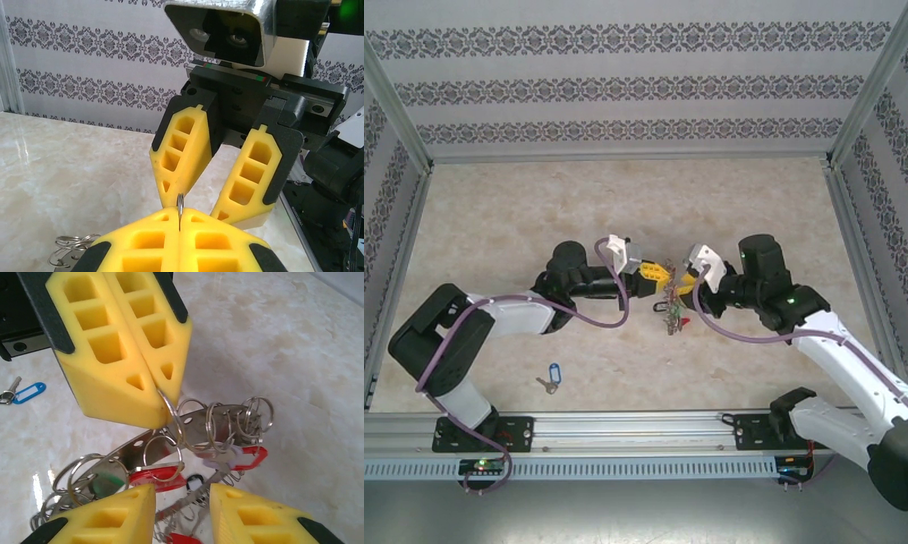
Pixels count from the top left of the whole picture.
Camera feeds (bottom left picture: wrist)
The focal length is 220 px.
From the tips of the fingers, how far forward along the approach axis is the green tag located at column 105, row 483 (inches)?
1 in.
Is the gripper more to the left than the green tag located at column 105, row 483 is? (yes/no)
No.
